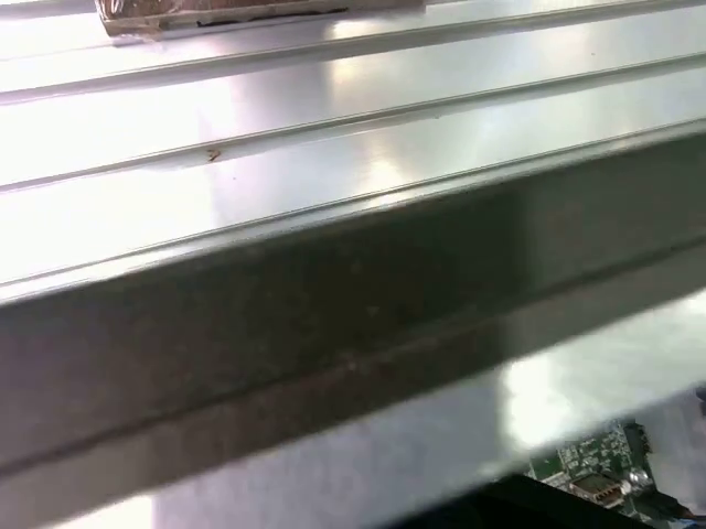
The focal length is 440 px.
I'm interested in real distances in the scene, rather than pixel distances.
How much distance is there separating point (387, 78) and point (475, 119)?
0.052 m

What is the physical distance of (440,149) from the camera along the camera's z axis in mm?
228

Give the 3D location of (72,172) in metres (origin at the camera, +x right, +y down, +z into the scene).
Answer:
(-0.120, -0.042, 0.187)

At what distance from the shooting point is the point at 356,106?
0.718ft

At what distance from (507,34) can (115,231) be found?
0.229 m

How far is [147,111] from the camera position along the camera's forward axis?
19.6 cm

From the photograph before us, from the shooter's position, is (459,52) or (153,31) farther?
(459,52)

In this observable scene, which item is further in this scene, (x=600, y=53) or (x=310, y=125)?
(x=600, y=53)

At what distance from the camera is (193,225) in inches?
7.79

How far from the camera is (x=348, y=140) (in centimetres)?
21.8

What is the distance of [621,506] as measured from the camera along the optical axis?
0.193 meters

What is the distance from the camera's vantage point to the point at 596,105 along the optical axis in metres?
0.253

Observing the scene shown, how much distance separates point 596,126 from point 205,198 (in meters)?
0.221

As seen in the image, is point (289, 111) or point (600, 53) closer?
point (289, 111)

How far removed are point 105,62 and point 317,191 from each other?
110 millimetres

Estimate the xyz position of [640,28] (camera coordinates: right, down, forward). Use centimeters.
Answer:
(17.8, -14.8, 26.5)

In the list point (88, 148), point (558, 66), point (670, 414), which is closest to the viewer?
point (88, 148)

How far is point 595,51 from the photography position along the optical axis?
0.255 metres

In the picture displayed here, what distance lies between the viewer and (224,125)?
0.668 ft

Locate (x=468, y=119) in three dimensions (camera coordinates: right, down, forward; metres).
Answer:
(0.063, -0.080, 0.234)

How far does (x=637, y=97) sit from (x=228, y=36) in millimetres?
237

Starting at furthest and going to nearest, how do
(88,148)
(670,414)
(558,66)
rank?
(558,66), (670,414), (88,148)

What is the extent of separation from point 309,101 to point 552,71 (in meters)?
0.142
